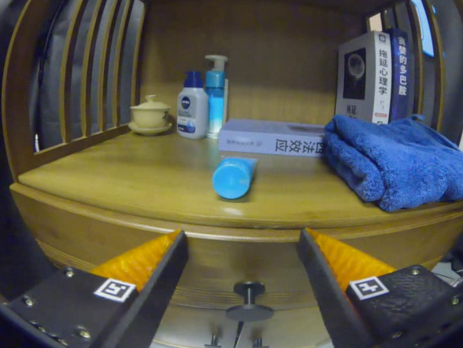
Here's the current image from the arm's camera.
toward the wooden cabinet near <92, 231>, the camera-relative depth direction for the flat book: closer
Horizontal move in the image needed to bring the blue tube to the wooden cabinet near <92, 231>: left.
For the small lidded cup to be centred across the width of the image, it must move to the right.
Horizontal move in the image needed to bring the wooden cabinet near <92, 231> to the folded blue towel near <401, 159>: right.
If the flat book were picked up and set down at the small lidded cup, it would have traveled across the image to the left.
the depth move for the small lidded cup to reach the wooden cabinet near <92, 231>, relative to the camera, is closer
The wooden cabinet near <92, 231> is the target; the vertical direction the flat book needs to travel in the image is down.
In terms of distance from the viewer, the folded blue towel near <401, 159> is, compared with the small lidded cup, closer.
